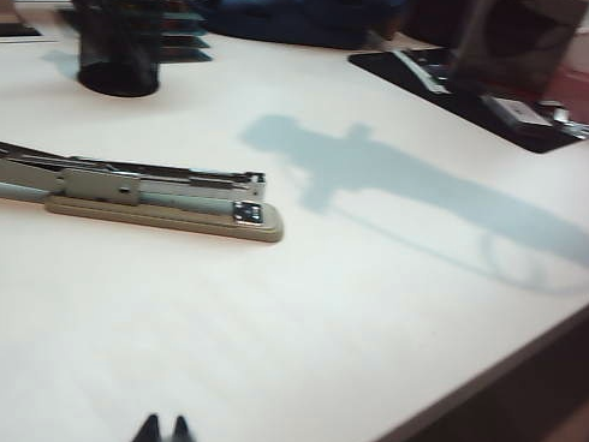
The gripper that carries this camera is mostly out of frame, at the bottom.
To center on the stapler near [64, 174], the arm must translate left.
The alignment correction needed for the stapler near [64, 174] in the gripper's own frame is 9.3 centimeters left and 6.8 centimeters down.
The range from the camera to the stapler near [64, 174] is 35.5 centimeters.
